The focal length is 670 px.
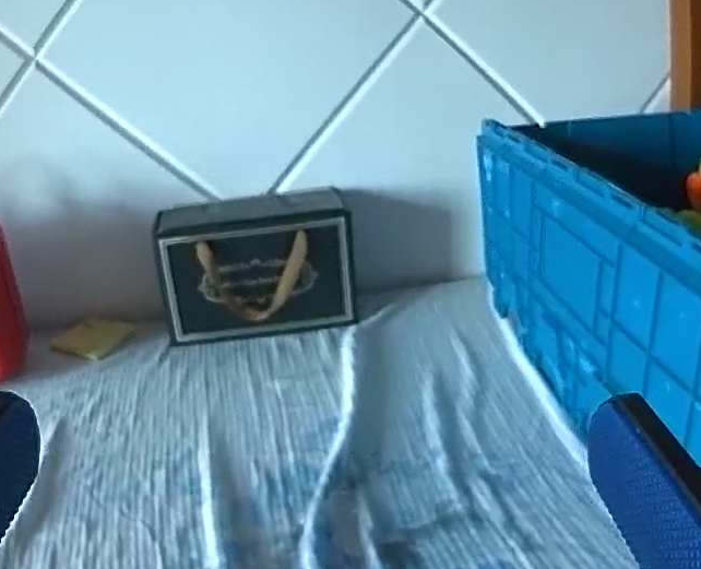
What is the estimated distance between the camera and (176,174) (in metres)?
1.005

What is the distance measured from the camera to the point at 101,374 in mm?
908

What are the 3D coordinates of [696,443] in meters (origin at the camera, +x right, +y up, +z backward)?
(0.238, -0.116, -0.415)

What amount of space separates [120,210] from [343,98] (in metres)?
0.390

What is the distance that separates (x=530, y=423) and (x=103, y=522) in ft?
1.575

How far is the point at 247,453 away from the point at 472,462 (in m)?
0.249

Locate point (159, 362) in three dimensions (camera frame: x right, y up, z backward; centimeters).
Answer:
(-27.1, -11.5, -93.7)

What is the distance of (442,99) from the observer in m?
1.034

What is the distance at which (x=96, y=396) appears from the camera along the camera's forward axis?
85.4 cm

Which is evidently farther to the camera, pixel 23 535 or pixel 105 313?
pixel 105 313

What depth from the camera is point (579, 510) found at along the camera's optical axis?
0.613 meters

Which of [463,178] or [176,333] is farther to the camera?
[463,178]

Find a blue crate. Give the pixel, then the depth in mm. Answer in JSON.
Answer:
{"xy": [677, 317], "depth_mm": 422}

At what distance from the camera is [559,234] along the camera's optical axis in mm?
604

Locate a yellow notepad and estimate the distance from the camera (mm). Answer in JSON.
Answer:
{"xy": [95, 334], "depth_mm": 1000}

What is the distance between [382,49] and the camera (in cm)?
98.5

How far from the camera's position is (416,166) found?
3.508ft

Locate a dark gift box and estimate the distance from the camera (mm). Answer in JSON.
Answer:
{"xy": [258, 270], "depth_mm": 948}

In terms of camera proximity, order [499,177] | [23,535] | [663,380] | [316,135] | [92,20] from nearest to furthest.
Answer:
[663,380] < [23,535] < [499,177] < [92,20] < [316,135]

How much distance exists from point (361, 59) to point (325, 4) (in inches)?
3.98
